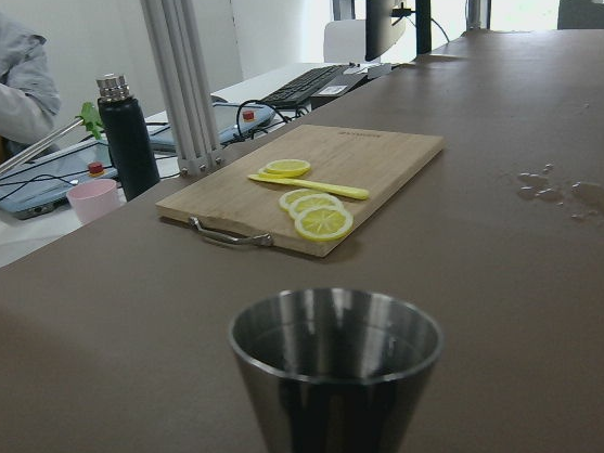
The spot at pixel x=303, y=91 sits 56.1 inches from the camera.
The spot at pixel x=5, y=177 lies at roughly 40.1 inches from the camera.
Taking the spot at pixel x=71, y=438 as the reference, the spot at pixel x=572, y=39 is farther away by 38.9 inches.
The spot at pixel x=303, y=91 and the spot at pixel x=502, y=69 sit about 21.3 inches from each other.
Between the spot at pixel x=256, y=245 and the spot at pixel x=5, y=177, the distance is 29.9 inches.
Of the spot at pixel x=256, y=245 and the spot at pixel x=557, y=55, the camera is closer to the spot at pixel x=256, y=245.
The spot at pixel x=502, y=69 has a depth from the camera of 43.2 inches.
